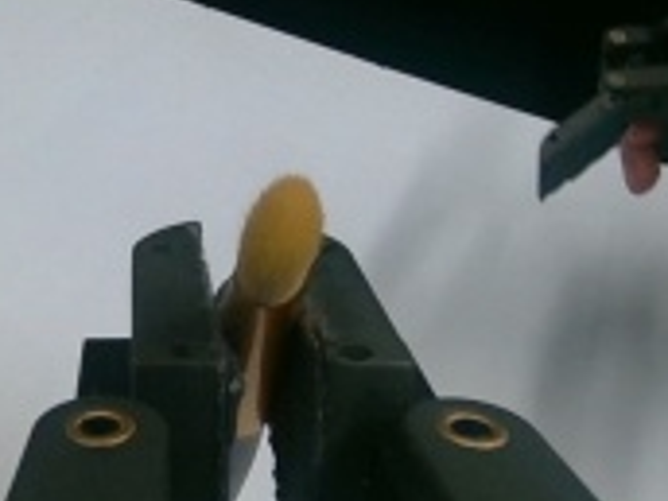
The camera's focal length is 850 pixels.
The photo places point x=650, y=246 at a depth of 483 mm.
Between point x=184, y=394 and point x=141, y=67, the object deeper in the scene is point x=141, y=67.
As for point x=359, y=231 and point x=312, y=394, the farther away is point x=359, y=231.
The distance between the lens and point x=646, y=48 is 344 mm.
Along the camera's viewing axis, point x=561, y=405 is 381 mm out.
